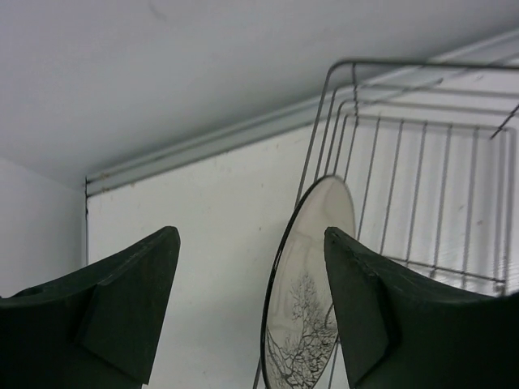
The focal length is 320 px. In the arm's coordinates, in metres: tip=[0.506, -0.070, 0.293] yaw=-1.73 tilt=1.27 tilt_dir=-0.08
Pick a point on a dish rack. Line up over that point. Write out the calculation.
Dish rack: at (418, 137)
Spot straight below the gripper: (282, 262)
Gap right in the image ≈ 0.156 m
Gap up in the image ≈ 0.196 m
Image right, in the arm's axes = (cos(yaw), sin(yaw)) = (cos(-1.73), sin(-1.73)) = (-0.159, -0.987)
Image up, in the arm's axes = (-sin(yaw), cos(yaw)) = (0.987, -0.159)
Move = gap right · image right + gap up · image up = 0.156 · (-0.159, -0.987) + 0.196 · (0.987, -0.159) = (0.169, -0.185) m
New position = tip + move = (0.506, -0.070) + (0.169, -0.185) = (0.675, -0.255) m
Distance to move = √(0.169² + (-0.185)²) = 0.251 m
Lined up before the move (within 0.02 m)? 0.251 ≥ 0.02, so no
